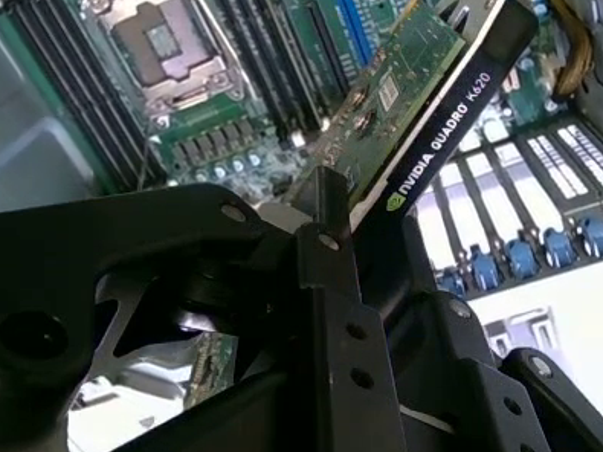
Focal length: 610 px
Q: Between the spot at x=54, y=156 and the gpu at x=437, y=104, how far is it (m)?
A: 0.328 meters
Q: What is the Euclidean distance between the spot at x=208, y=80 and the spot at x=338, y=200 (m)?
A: 0.282 meters
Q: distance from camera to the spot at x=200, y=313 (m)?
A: 0.110 meters
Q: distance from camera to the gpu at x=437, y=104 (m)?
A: 0.136 meters
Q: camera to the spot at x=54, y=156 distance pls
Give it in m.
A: 0.402 meters
